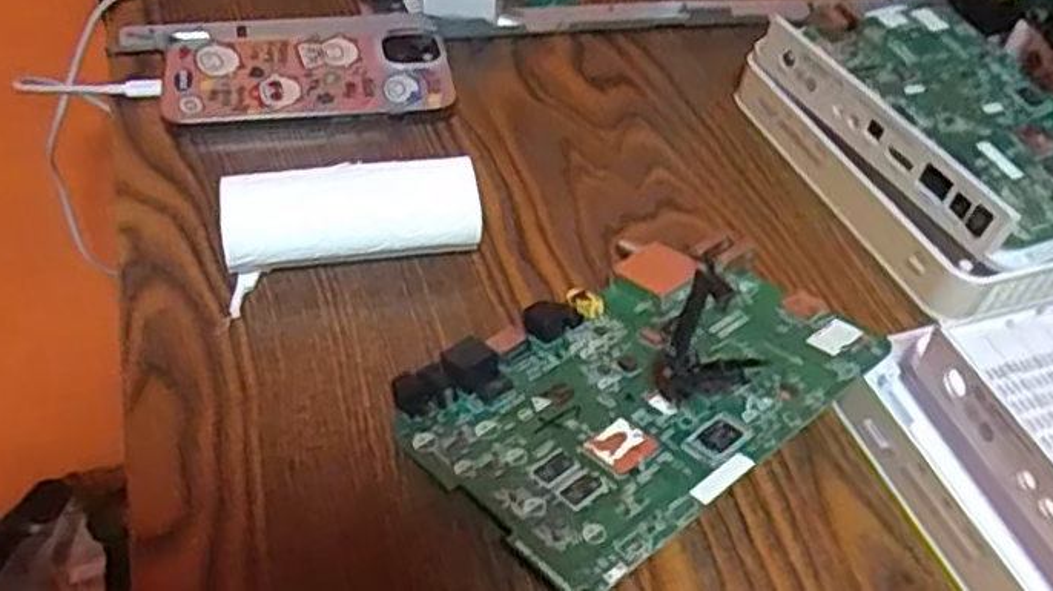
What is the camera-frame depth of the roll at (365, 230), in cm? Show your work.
Opposite edges: (221, 248), (481, 220)
Actual span parallel to the image plane: about 11.0 cm
Span in pixels = sqrt((481 - 221)^2 + (248 - 220)^2) = 262 px
Focal length: about 910 px
Depth = focal length * actual span / span in pixels = 910 * 11.0 / 262 = 38.2 cm
